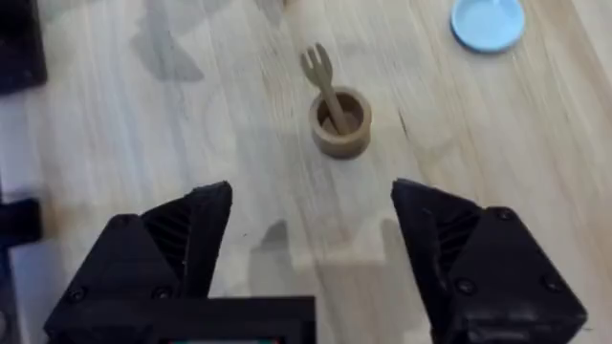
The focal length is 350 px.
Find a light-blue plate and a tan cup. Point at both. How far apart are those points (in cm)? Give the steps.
Light-blue plate: at (488, 22), depth ≈ 39.1 cm
Tan cup: at (341, 122), depth ≈ 34.5 cm
Gap in the image plane ≈ 20.6 cm
Depth gap = 39.1 - 34.5 = 4.6 cm
Straight-line distance = √(gap in the image plane² + depth gap²) = √(20.6² + 4.6²) = 21.1 cm
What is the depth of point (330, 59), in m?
0.395
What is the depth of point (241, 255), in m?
0.370
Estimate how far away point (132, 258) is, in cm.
14.1
